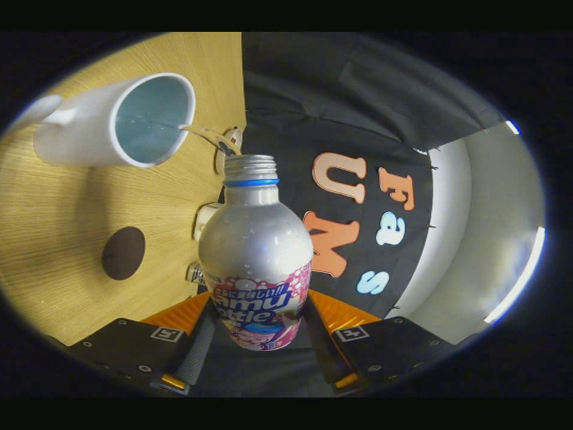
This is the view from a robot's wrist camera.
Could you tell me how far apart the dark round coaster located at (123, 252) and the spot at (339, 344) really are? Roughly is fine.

The direct distance between the dark round coaster located at (123, 252) and the spot at (339, 344) works out to 0.32m.

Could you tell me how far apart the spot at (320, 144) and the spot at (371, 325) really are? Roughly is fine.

The direct distance between the spot at (320, 144) and the spot at (371, 325) works out to 0.88m.

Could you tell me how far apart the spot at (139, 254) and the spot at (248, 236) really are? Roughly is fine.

The direct distance between the spot at (139, 254) and the spot at (248, 236) works out to 0.32m.

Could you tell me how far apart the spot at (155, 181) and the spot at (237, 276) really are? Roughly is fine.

The direct distance between the spot at (155, 181) and the spot at (237, 276) works out to 0.28m.

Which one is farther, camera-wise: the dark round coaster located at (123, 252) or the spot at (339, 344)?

Of the dark round coaster located at (123, 252) and the spot at (339, 344), the one with the larger depth is the dark round coaster located at (123, 252).

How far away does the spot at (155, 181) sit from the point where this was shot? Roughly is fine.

The z-distance from the camera to the spot at (155, 181) is 0.27m.

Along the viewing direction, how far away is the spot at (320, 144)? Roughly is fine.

Relative to the camera, the spot at (320, 144) sits at a depth of 0.84m.

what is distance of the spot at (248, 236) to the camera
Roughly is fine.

The range from the camera to the spot at (248, 236) is 0.09m.

